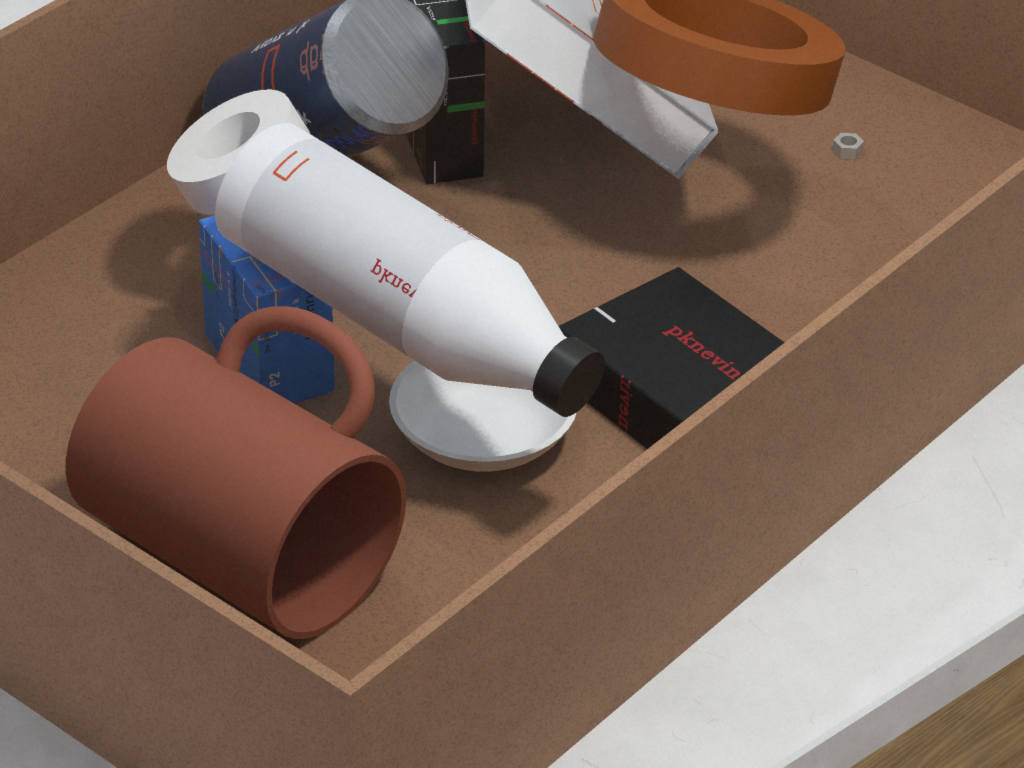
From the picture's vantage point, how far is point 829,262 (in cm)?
147.2

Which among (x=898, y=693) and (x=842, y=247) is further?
(x=842, y=247)

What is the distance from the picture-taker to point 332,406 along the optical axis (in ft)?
4.541

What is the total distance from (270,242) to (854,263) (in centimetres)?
30.3

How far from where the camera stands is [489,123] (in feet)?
5.107

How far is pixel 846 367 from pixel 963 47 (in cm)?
33.5

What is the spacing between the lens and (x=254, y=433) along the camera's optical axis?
4.078ft

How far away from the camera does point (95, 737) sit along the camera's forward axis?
3.991 ft

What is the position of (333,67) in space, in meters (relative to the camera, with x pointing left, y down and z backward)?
(0.079, -0.140, -1.399)

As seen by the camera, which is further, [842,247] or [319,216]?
[842,247]

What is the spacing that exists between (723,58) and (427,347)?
197mm

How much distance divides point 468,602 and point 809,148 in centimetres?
49.6

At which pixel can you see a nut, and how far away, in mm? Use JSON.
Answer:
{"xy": [848, 146], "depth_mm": 1534}

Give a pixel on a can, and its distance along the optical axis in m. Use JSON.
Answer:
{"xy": [347, 72], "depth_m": 1.402}

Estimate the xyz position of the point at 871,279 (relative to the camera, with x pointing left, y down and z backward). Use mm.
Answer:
(-144, -42, -1268)

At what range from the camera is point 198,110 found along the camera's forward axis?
1.527 metres

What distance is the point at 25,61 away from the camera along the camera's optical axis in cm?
141.5

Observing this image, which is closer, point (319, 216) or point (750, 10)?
point (319, 216)

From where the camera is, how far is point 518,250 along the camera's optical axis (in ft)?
4.840
